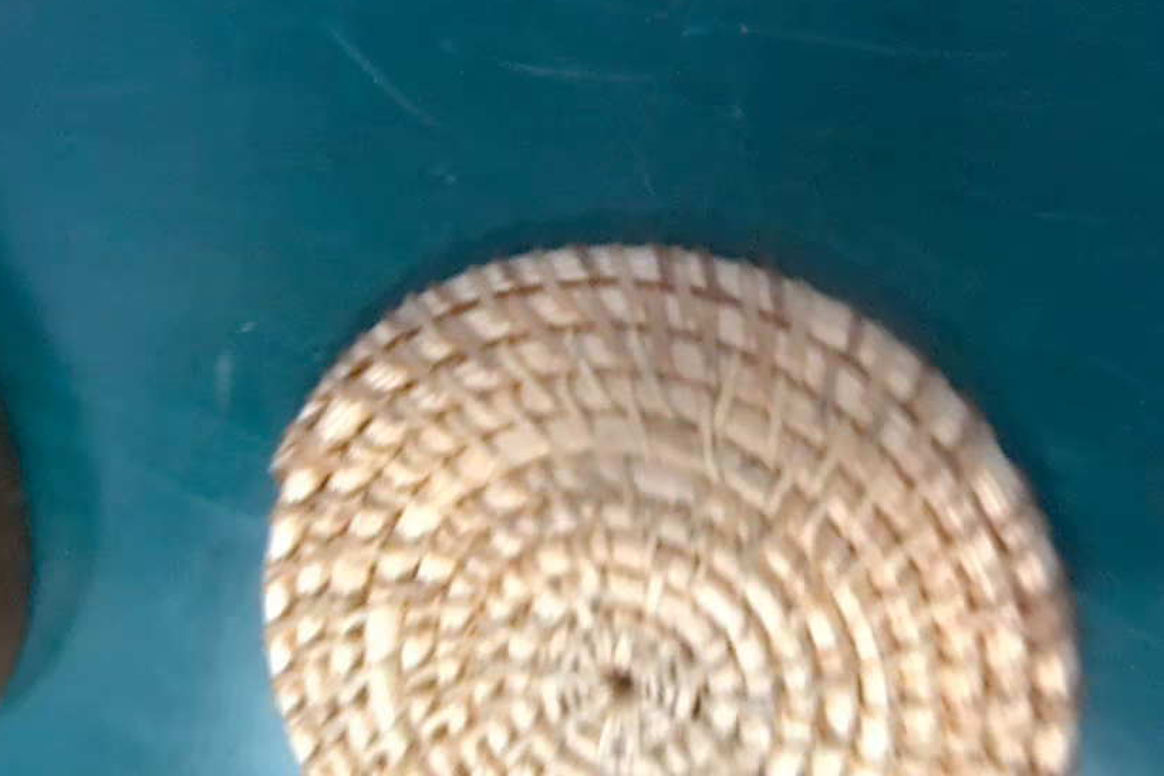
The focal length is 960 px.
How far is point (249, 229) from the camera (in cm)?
12.4
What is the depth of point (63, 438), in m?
0.138
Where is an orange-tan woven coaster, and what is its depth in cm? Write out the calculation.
Location: (671, 643)
Edge pixels: (266, 648), (1078, 648)
Span in pixels = 1078 − 266 = 812 px
Physical span ≈ 10.7 cm
Depth = focal length × physical span / span in pixels = 960 × 10.7 / 812 = 12.7 cm
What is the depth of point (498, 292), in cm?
11.6
